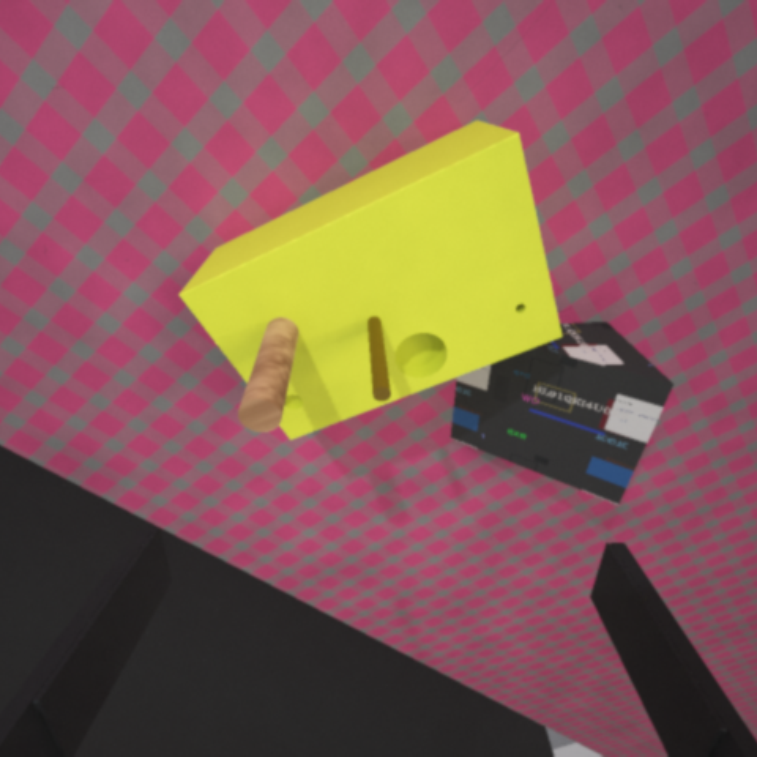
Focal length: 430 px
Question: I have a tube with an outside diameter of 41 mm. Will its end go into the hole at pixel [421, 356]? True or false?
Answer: False.

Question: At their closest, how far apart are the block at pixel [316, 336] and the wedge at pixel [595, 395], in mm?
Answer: 11 mm.

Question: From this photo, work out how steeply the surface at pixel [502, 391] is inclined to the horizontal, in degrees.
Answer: 37°.

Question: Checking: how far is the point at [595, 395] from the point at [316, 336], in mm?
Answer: 146 mm.

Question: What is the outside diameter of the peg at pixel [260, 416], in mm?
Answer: 13 mm.

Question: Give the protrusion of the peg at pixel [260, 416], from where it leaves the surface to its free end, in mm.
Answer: 54 mm.

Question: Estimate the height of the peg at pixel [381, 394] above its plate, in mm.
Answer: 50 mm.

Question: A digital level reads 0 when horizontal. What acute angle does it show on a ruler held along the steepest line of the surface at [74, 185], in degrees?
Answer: 0°.

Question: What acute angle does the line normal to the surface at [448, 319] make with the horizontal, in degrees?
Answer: 90°.

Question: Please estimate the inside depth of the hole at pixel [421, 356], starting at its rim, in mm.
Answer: 10 mm.

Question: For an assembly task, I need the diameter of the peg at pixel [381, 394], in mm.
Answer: 6 mm.

